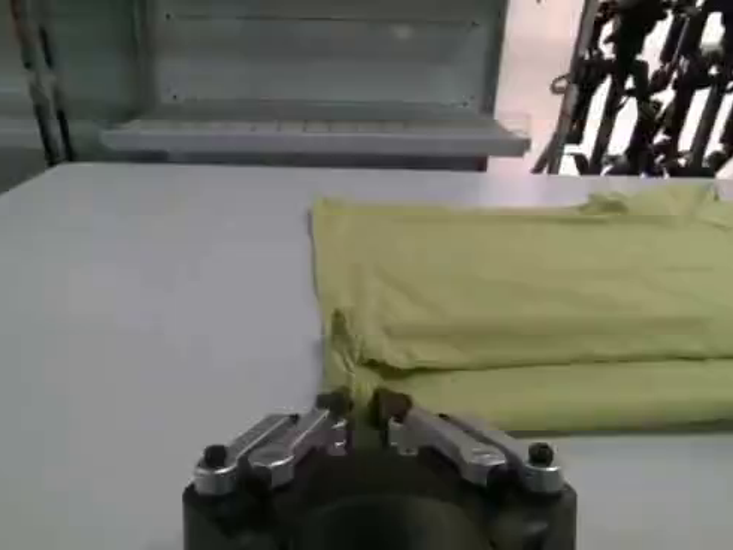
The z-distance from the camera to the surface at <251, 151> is 102 cm.
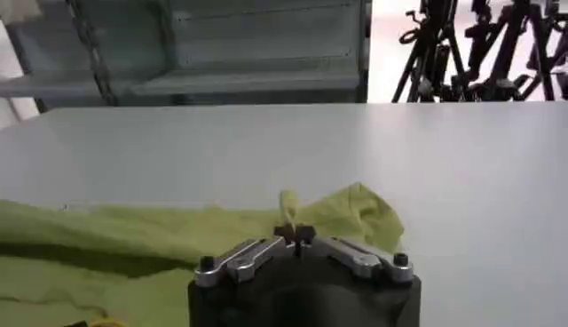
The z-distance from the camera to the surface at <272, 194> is 32 cm.
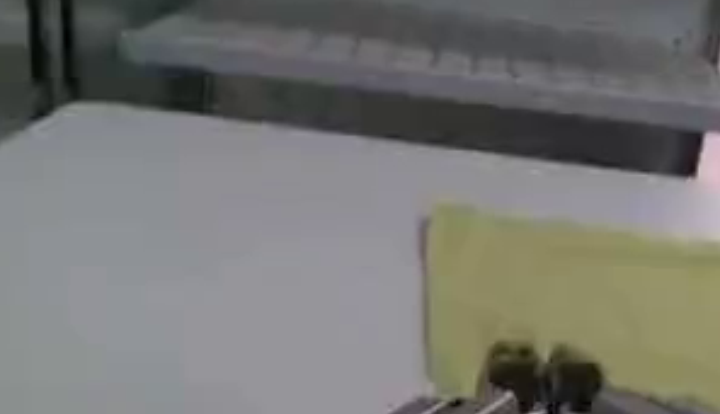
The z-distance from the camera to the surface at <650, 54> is 129 cm.
